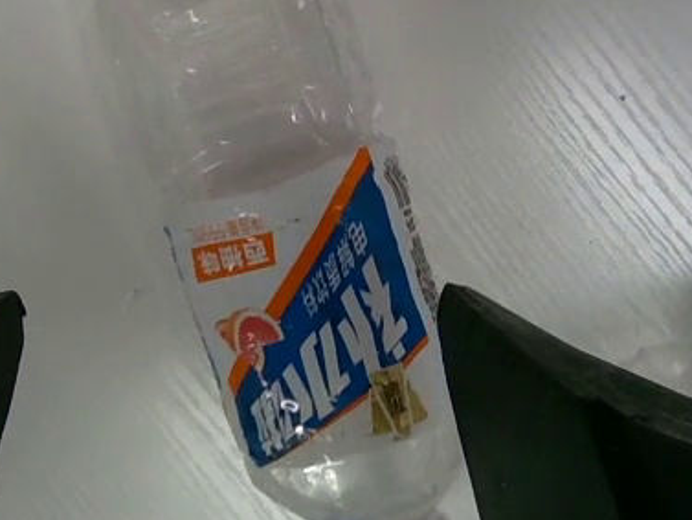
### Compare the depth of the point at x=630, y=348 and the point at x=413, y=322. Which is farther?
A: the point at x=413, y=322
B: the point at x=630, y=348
B: the point at x=630, y=348

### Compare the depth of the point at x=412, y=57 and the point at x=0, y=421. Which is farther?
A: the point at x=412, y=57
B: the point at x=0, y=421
A: the point at x=412, y=57

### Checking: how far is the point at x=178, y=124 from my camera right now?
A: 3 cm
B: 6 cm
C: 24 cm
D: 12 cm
C: 24 cm

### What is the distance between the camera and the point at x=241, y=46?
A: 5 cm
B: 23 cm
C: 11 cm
B: 23 cm

